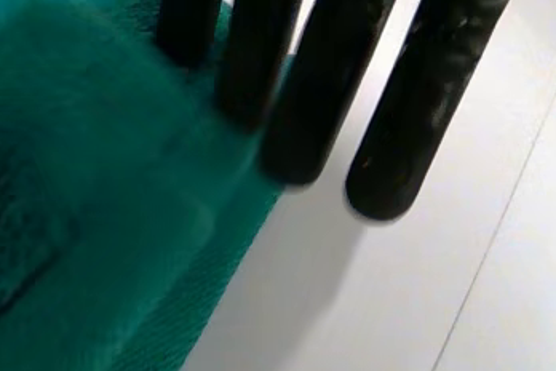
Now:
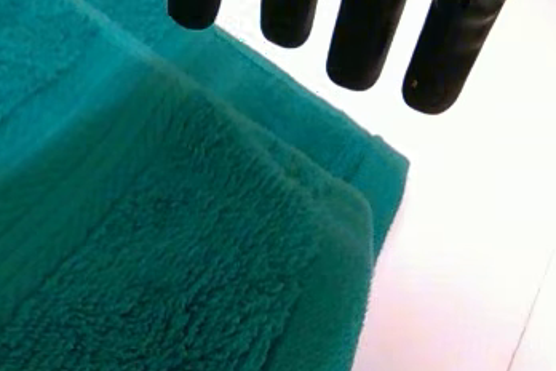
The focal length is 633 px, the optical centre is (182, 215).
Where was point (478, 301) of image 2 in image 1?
[408, 267]
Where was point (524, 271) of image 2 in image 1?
[468, 234]
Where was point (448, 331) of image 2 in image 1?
[366, 302]
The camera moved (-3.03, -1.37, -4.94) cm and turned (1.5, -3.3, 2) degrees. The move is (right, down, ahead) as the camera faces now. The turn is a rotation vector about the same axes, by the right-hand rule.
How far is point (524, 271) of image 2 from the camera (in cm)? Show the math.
Match in image 1: (468, 234)
Lens distortion: small
With the camera's turn undone = (468, 234) rotated by (-1.5, 3.3, -2) degrees = (514, 240)
Parallax in y = 240 - 271 = -31 px
Pixels from centre = 240 - 215 = 25 px
Depth = (focal length × move down - pixels from centre × move ahead) / parallax = (633 × (-1.37) - 25 × (-4.94)) / (-31) = (-867.21 - (-123.5)) / (-31) = -743.71 / (-31) = 24.0 cm
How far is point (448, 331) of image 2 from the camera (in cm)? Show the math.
Match in image 1: (366, 302)
Lens distortion: small
With the camera's turn undone = (366, 302) rotated by (-1.5, 3.3, -2) degrees = (410, 313)
Parallax in x = 410 - 448 = -38 px
Pixels from centre = 410 - 182 = 228 px
Depth = (focal length × move right - pixels from centre × move ahead) / parallax = (633 × (-3.03) - 228 × (-4.94)) / (-38) = (-1917.99 - (-1126.32)) / (-38) = -791.67 / (-38) = 20.8 cm
